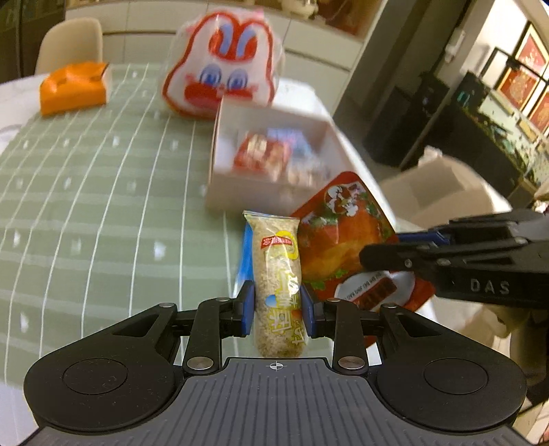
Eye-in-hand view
How much distance separates the camera from the spot at pixel x=229, y=100?

37.7 centimeters

The spot at pixel x=230, y=345: how much farther than the spot at pixel x=273, y=286?

7.7 centimeters

Depth estimate for the spot at pixel x=217, y=254, please.

27.4 centimeters

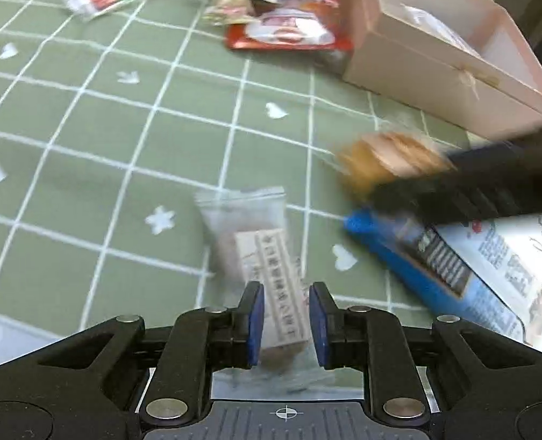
How much distance separates the camera from the spot at pixel x=245, y=128?

24.4 centimeters

The spot at pixel x=513, y=12: how much farther than the spot at pixel x=301, y=356?

222.9 centimeters

Depth estimate for the spot at pixel x=326, y=225, please.

22.4 centimeters

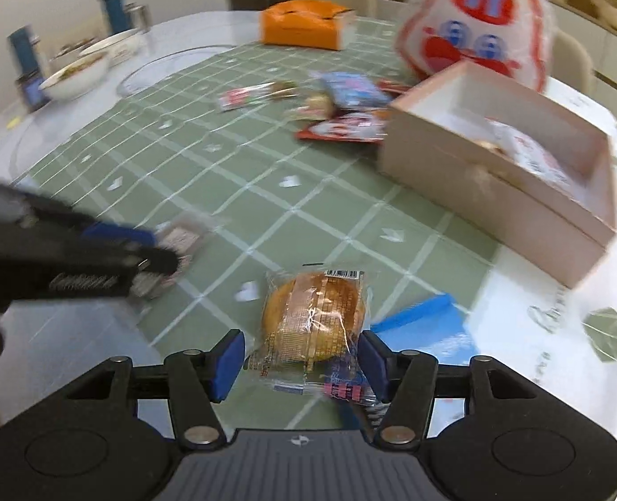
How much distance separates the camera from the spot at pixel x=407, y=409?

6.4 centimeters

The spot at pixel x=118, y=6: how much farther than the spot at pixel x=378, y=49?

13.0 centimeters

Depth estimate for the spot at pixel x=325, y=24, please.

47.2 centimeters

